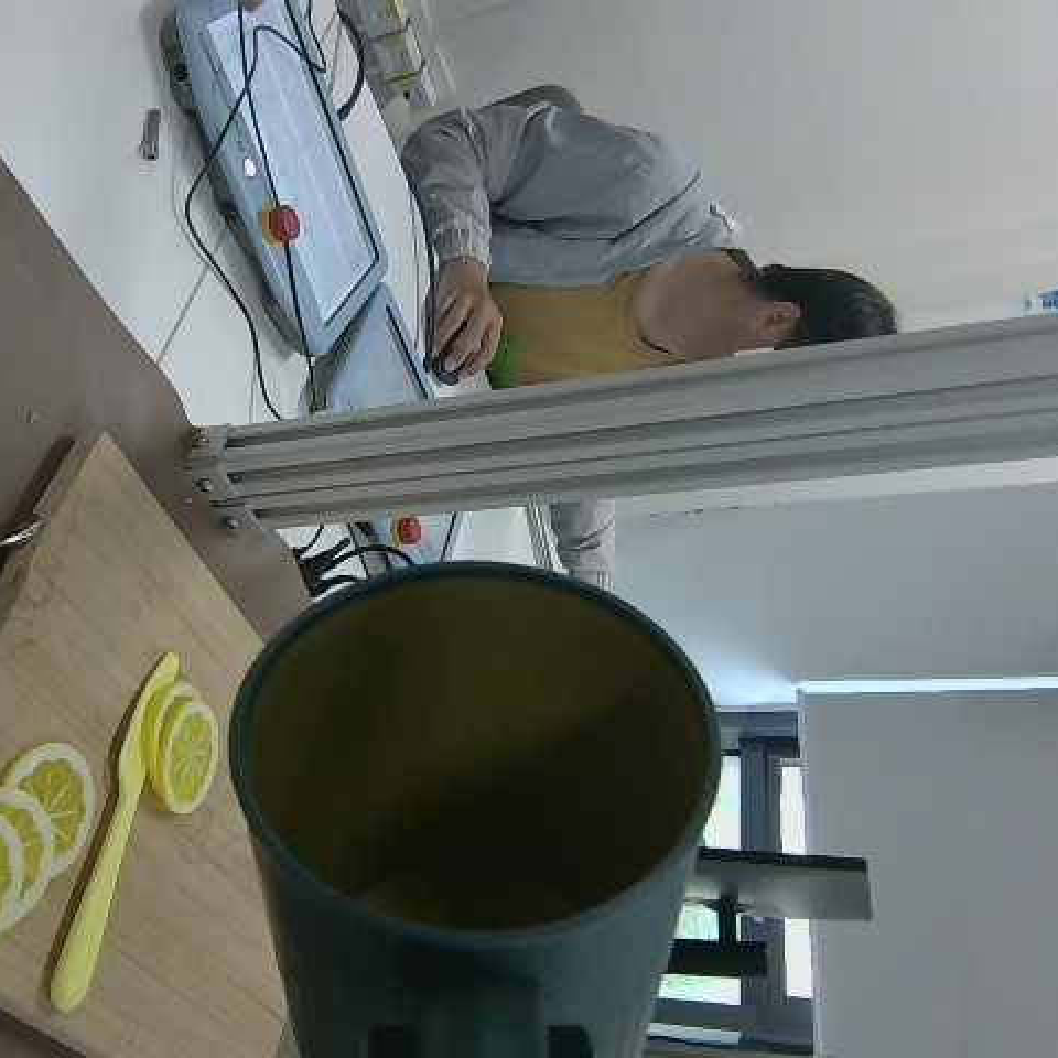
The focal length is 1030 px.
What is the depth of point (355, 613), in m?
0.184
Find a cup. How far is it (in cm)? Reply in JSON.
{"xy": [474, 750], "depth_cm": 20.3}
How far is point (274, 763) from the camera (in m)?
0.180
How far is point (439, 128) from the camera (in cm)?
141.2
